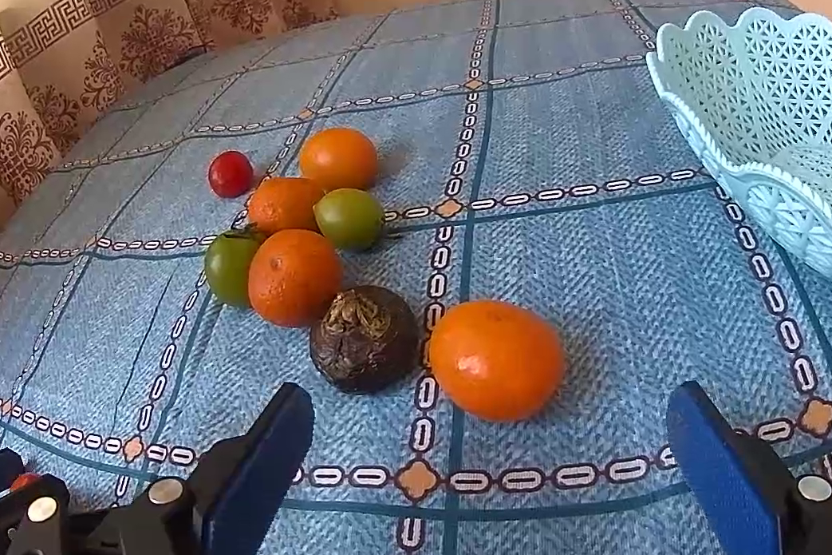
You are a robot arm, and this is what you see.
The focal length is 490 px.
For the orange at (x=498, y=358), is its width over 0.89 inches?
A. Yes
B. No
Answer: A
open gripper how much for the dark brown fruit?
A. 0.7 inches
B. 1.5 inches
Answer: B
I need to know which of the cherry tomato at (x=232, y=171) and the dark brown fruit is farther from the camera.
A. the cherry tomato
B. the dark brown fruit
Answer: A
